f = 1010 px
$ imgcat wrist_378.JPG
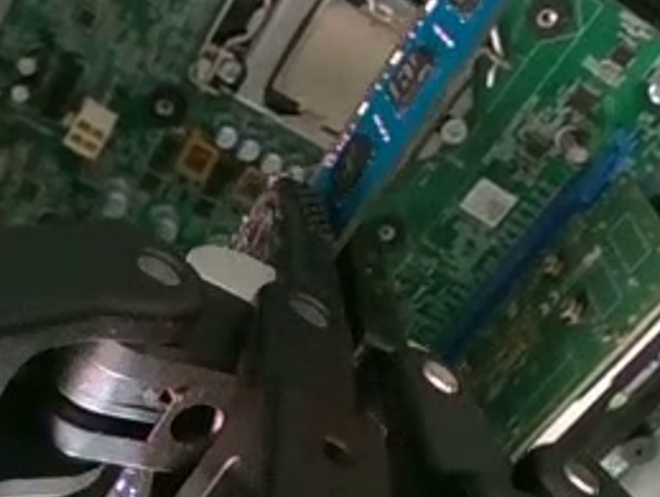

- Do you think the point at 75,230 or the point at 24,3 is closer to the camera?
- The point at 75,230
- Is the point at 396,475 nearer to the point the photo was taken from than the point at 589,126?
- Yep
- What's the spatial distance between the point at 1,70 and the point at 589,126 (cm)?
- 16.4 cm
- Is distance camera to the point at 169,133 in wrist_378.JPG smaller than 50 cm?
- Yep
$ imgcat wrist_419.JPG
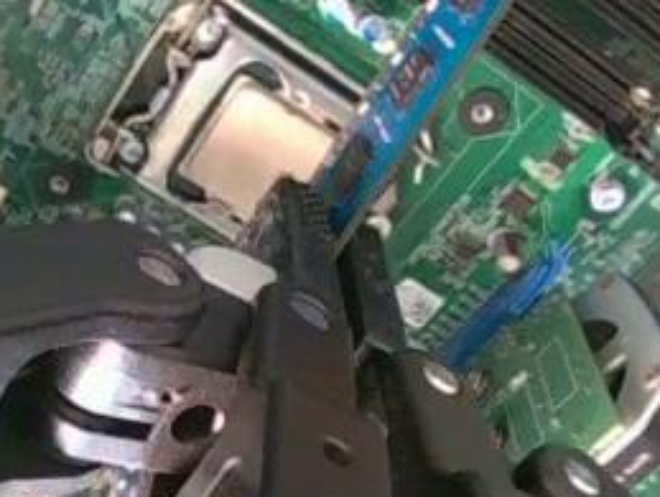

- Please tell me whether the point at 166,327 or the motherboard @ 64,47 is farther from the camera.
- The motherboard @ 64,47
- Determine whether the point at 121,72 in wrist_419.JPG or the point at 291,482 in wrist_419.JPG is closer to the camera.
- The point at 291,482 in wrist_419.JPG
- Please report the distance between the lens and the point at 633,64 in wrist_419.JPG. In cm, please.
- 23.4 cm
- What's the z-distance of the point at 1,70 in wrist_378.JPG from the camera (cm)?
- 27.7 cm
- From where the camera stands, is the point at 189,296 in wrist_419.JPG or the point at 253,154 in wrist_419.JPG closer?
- The point at 189,296 in wrist_419.JPG
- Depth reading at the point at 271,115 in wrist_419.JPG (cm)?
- 23.9 cm
